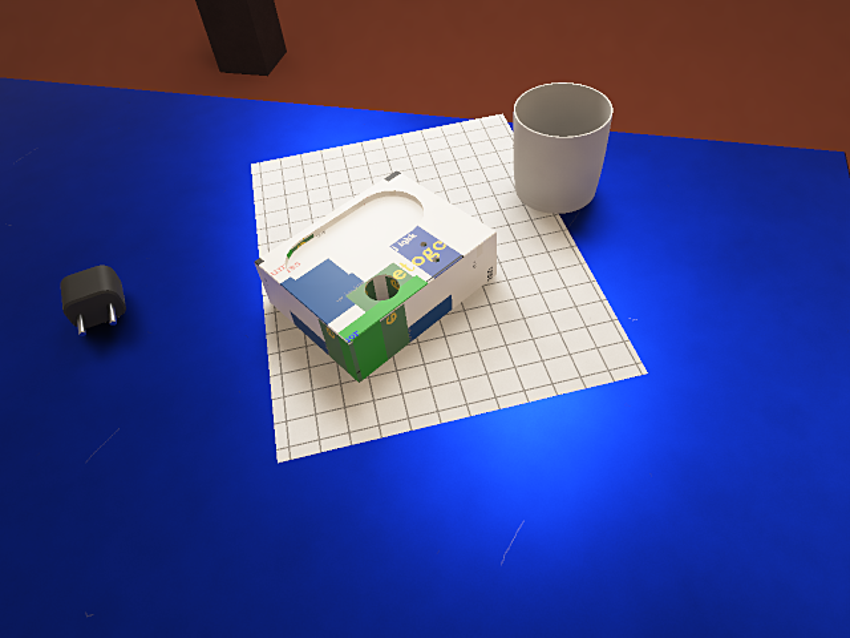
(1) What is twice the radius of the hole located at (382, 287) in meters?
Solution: Approximately 0.020 m
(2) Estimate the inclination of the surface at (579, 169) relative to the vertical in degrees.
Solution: Approximately 2°
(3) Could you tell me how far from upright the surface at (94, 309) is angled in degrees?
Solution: Approximately 0°
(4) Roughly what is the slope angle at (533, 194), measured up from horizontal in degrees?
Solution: Approximately 85°
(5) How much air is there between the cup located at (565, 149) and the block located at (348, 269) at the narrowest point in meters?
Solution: Approximately 0.062 m
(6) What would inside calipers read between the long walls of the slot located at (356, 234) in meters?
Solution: Approximately 0.046 m
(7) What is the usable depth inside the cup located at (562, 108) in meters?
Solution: Approximately 0.063 m
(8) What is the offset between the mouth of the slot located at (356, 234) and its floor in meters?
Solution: Approximately 0.005 m
